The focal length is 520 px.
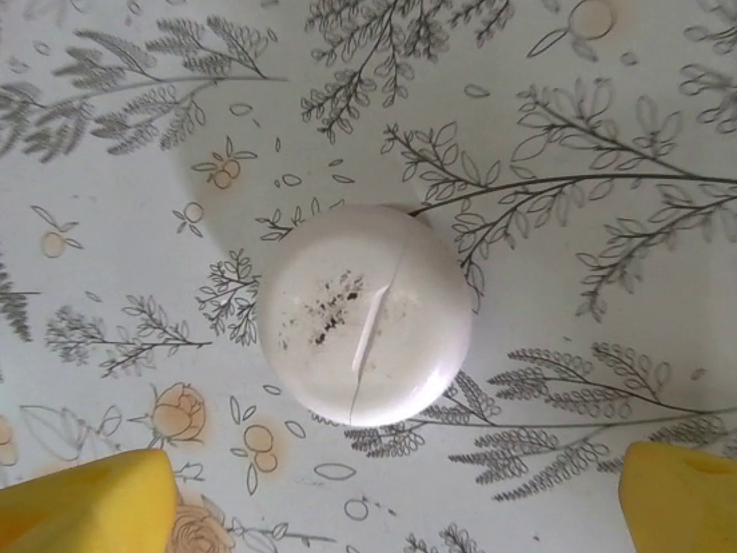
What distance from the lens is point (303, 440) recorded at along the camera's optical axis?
0.139m

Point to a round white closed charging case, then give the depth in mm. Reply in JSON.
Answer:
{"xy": [366, 313], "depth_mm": 108}

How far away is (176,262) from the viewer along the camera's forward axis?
0.484ft

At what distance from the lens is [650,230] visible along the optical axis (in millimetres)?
107

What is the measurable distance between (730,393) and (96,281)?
6.56 inches

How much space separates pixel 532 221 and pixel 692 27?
50mm

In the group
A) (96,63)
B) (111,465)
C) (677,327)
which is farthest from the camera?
(96,63)

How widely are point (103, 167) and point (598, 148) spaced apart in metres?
0.134

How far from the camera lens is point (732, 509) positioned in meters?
0.065

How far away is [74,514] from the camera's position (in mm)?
70

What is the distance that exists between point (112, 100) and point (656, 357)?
156 millimetres

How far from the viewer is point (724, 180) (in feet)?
0.335

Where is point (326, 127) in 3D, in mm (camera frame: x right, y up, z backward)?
(-10, 37, -130)

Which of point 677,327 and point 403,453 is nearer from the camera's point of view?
point 677,327

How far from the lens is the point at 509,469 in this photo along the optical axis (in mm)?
121

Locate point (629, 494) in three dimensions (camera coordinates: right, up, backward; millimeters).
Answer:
(47, -39, -91)

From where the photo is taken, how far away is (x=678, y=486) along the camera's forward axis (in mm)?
75

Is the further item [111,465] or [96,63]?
[96,63]
